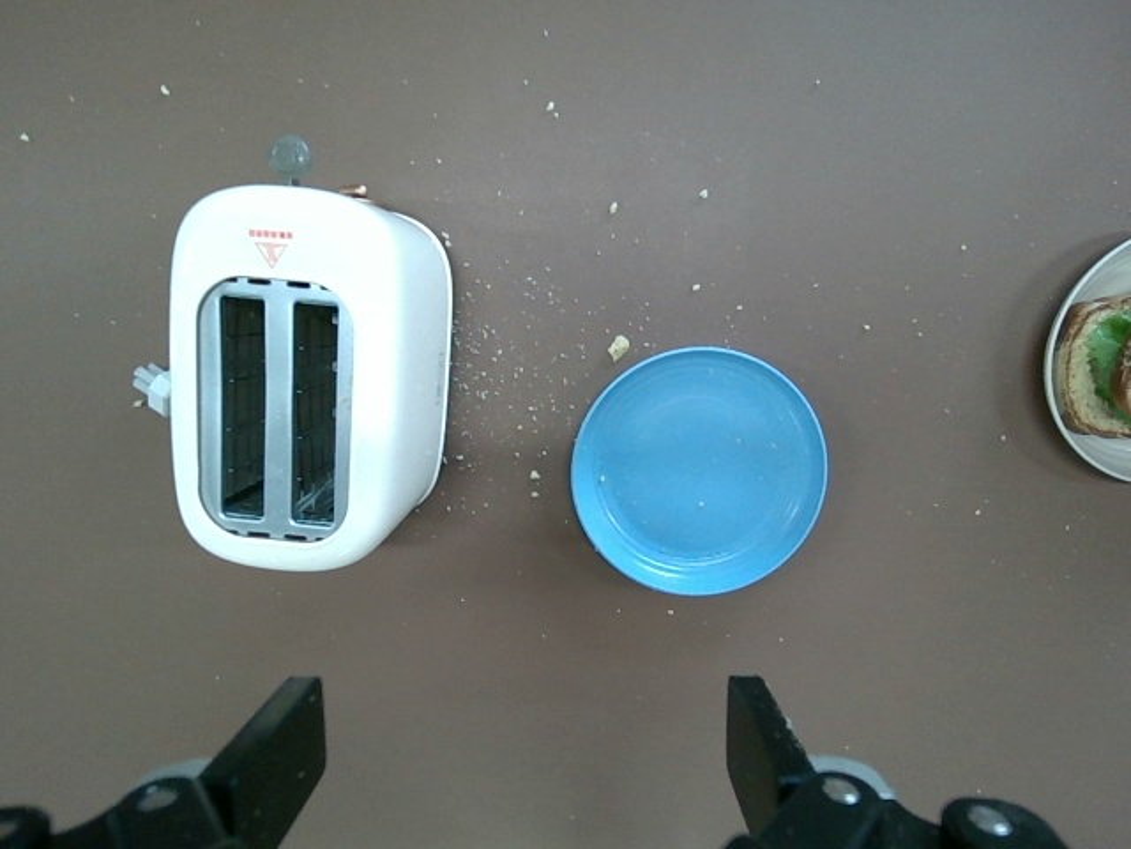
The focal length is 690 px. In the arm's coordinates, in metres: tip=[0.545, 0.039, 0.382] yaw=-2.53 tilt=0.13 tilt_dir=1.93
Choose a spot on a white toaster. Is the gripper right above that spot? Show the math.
White toaster: pixel (301, 390)
Where the gripper would land: (573, 407)
Gap right in the picture ≈ -0.154 m
Gap up in the picture ≈ 0.038 m
Picture right, in the arm's axes = (cos(yaw), sin(yaw)) = (cos(-2.53), sin(-2.53)) = (-0.819, -0.574)
Picture up, in the arm's axes = (-sin(yaw), cos(yaw)) = (0.574, -0.819)
Move = gap right × picture right + gap up × picture up = -0.154 × (-0.819, -0.574) + 0.038 × (0.574, -0.819) = (0.148, 0.057) m
Target = tip + move = (0.545, 0.039) + (0.148, 0.057) = (0.693, 0.096) m
Distance to move = √(0.148² + 0.057²) = 0.159 m
Lined up (within 0.02 m)? 0.159 ≥ 0.02, so no
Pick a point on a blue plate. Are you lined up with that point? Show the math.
Blue plate: pixel (700, 455)
Where the gripper would land: (573, 407)
Gap right in the picture ≈ 0.101 m
Gap up in the picture ≈ -0.039 m
Picture right, in the arm's axes = (cos(yaw), sin(yaw)) = (cos(-2.53), sin(-2.53)) = (-0.819, -0.574)
Picture up, in the arm's axes = (-sin(yaw), cos(yaw)) = (0.574, -0.819)
Move = gap right × picture right + gap up × picture up = 0.101 × (-0.819, -0.574) + (-0.039) × (0.574, -0.819) = (-0.105, -0.026) m
Target = tip + move = (0.545, 0.039) + (-0.105, -0.026) = (0.440, 0.013) m
Distance to move = √((-0.105)² + (-0.026)²) = 0.108 m
Lined up (within 0.02 m)? 0.108 ≥ 0.02, so no
